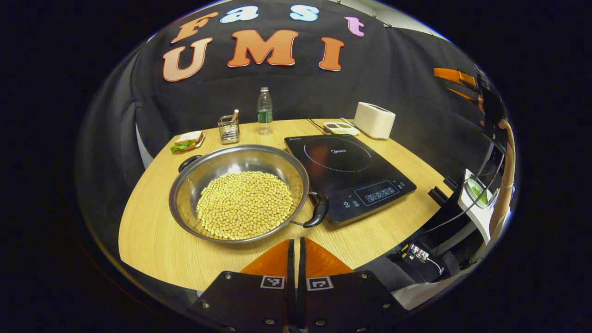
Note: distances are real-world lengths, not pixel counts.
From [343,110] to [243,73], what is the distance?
0.688m

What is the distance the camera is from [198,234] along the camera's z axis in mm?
159

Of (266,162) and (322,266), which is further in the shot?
(266,162)

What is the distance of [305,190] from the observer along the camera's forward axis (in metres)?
0.251

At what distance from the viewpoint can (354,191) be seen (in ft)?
0.946

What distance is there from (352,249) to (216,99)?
93.1 centimetres

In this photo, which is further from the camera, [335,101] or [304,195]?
[335,101]

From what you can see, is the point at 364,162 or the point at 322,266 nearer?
the point at 322,266

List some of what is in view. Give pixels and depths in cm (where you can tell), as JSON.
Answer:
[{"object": "sandwich plate", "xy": [187, 140], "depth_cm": 45.9}, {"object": "divided dish", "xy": [341, 128], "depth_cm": 65.9}, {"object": "wire basket", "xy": [228, 128]}, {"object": "white toaster", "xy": [374, 120], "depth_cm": 57.8}, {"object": "steel pot", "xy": [237, 192], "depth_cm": 31.3}, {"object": "water bottle", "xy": [264, 111]}]

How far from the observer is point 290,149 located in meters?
0.414

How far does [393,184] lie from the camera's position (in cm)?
30.4

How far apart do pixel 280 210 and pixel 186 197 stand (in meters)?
0.204

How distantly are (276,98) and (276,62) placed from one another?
9.72 inches

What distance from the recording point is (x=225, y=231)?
8.86 inches

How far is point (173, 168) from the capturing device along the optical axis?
383 millimetres

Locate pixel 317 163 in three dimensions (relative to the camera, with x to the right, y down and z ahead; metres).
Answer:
(0.053, -0.012, 0.361)

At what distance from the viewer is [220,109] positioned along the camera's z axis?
0.710 metres

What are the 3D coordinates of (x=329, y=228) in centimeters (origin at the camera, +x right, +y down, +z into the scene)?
(6.6, 13.5, 26.4)
